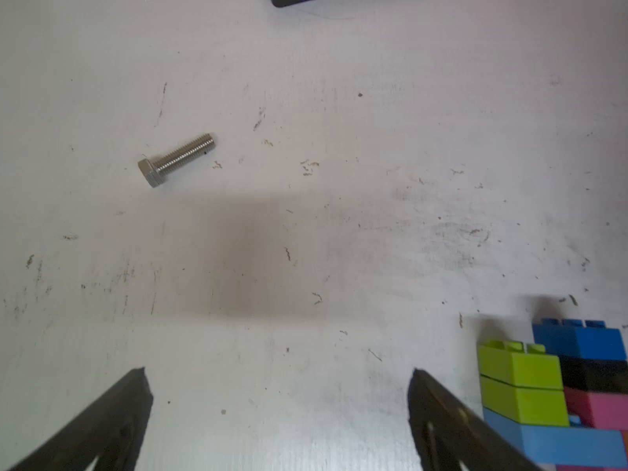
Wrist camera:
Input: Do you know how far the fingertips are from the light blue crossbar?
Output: ~0.209 m.
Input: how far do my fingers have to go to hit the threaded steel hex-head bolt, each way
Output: Left 0.089 m, up 0.041 m, forward 0.168 m.
